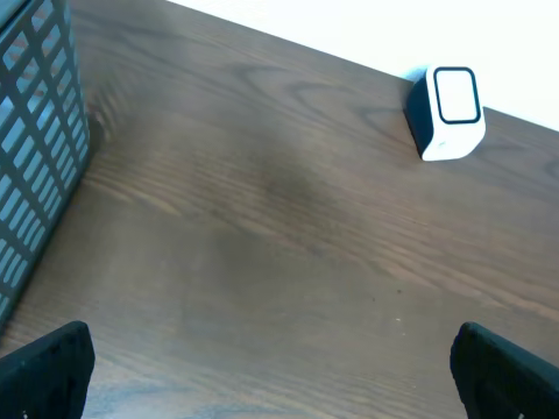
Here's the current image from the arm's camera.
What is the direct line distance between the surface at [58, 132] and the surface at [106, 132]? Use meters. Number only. 0.159
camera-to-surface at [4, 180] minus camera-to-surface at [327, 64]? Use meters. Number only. -0.349
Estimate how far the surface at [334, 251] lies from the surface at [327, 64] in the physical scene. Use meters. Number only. 0.318
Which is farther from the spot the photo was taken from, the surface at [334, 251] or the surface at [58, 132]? surface at [334, 251]
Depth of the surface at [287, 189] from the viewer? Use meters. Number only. 0.508
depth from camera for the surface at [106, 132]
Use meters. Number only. 0.484
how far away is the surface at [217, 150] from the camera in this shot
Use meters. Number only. 0.508
